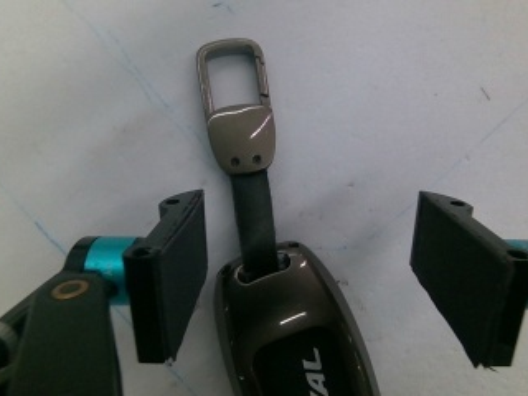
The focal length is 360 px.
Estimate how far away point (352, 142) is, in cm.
11.9
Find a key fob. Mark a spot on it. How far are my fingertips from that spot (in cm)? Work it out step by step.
Where the fingertips would meet: pixel (308, 218), depth ≈ 11.2 cm
Key fob: pixel (291, 340), depth ≈ 9.7 cm
Ahead = object depth − fingertip depth = 9.7 − 11.2 = -1.5 cm
Right of the fingertips ≈ -0.6 cm
Down from the fingertips ≈ 3.2 cm
Straight-line distance = √(ahead² + right² + down²) = √((-1.5)² + (-0.6)² + 3.2²) = 3.6 cm
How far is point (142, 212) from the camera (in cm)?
11.1
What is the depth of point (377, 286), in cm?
11.9
